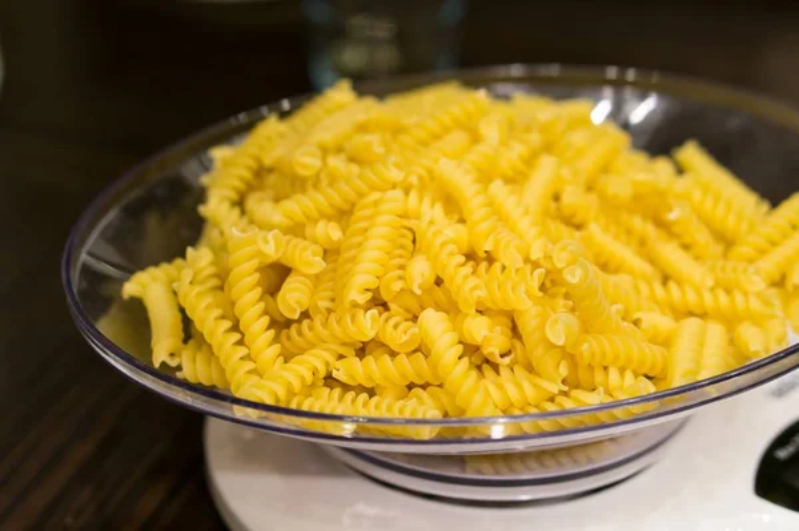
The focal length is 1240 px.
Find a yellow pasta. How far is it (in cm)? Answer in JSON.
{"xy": [201, 365], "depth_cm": 32.2}
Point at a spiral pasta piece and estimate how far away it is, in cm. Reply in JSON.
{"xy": [706, 301], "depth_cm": 33.6}
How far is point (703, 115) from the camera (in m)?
0.444
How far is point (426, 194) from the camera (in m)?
0.336
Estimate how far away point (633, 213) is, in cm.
36.8
